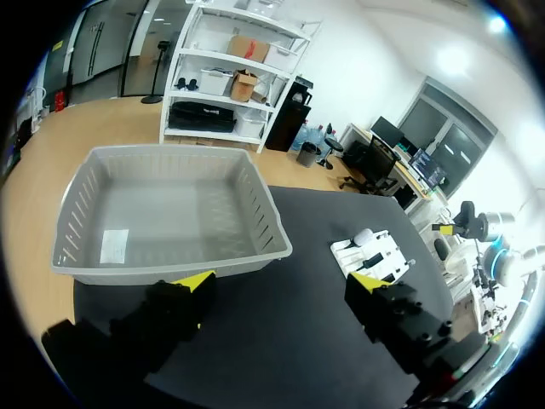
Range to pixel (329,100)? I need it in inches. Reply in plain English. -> The distance from the camera to pixel (329,100) is 83.9 inches.
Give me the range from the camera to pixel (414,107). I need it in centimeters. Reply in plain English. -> The camera is separated from pixel (414,107) by 226.8 centimeters.
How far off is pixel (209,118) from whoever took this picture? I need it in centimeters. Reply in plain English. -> From the lens, pixel (209,118) is about 157.4 centimeters away.
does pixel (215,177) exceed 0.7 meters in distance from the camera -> no
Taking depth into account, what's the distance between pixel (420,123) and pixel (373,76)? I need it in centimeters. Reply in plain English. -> The estimated distance from pixel (373,76) to pixel (420,123) is 125.3 centimeters.
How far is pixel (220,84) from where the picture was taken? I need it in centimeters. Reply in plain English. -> Measured from the camera, pixel (220,84) is 126.5 centimeters away.
